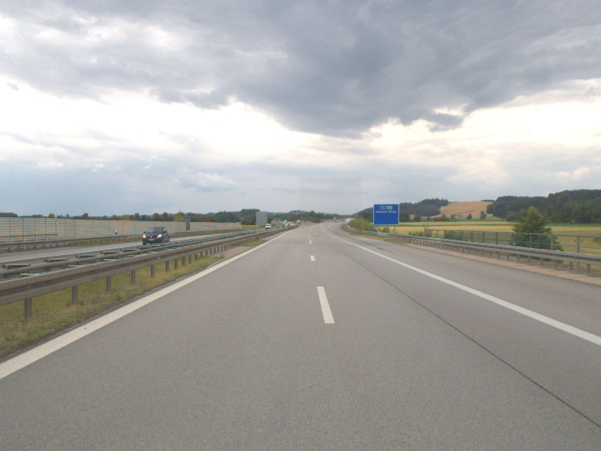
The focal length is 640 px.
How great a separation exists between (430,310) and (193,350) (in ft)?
18.2

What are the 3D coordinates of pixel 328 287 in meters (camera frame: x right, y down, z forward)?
(0.70, 1.48, 15.93)

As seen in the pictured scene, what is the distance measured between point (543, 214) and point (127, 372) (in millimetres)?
42900

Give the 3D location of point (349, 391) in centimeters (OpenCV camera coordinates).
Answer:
(46, 149, 599)

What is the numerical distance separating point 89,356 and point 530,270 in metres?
19.1

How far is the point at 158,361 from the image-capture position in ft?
23.5

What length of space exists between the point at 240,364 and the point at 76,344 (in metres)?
2.39

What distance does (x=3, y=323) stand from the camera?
9.64 meters

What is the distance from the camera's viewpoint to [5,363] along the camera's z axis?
23.3 feet

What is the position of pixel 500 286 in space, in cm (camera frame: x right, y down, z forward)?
(535, 156, 1698)

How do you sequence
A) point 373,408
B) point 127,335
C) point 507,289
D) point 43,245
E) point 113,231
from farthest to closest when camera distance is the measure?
point 113,231 > point 43,245 > point 507,289 > point 127,335 > point 373,408

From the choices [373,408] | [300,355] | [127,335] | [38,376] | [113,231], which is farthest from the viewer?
[113,231]

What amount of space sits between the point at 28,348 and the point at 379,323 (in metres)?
5.07

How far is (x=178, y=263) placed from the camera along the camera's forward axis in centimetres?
2120

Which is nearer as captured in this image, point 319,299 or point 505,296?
point 319,299

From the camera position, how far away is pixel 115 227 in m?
69.1

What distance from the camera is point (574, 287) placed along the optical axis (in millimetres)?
16772

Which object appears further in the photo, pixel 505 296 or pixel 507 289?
pixel 507 289

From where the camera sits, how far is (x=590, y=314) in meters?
11.6

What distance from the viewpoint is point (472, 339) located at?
884 centimetres

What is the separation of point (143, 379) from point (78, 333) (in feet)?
10.1

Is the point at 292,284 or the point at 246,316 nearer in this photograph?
the point at 246,316

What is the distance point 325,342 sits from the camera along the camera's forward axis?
843cm
